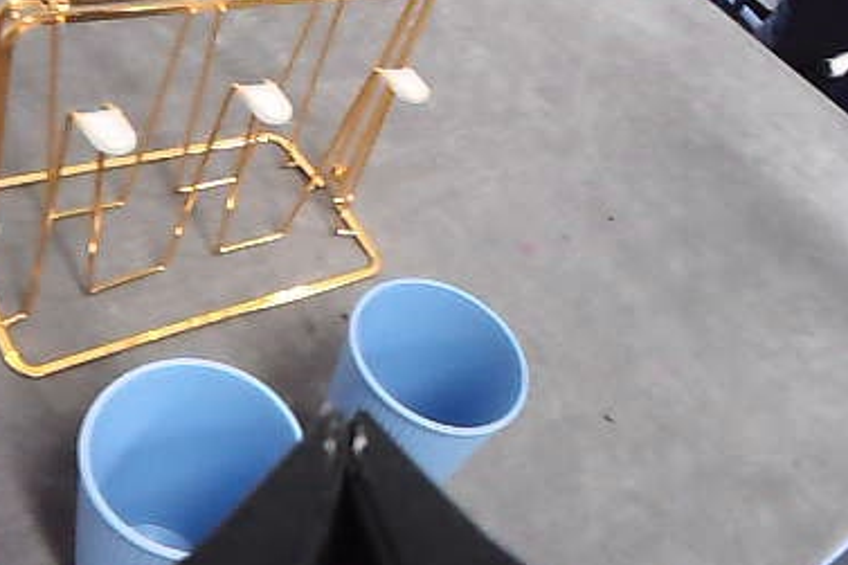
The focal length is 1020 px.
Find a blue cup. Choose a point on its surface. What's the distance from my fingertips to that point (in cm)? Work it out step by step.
Where the fingertips would meet: pixel (344, 446), depth ≈ 13.3 cm
Blue cup: pixel (181, 435), depth ≈ 41.4 cm
Forward = object depth - fingertip depth = 41.4 - 13.3 = 28.1 cm
Right of the fingertips ≈ -6.6 cm
Down from the fingertips ≈ 5.2 cm
Straight-line distance = sqrt(forward^2 + right^2 + down^2) = sqrt(28.1^2 + (-6.6)^2 + 5.2^2) = 29.3 cm
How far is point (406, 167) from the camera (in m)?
0.70
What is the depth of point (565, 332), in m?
0.63
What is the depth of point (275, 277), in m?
0.59
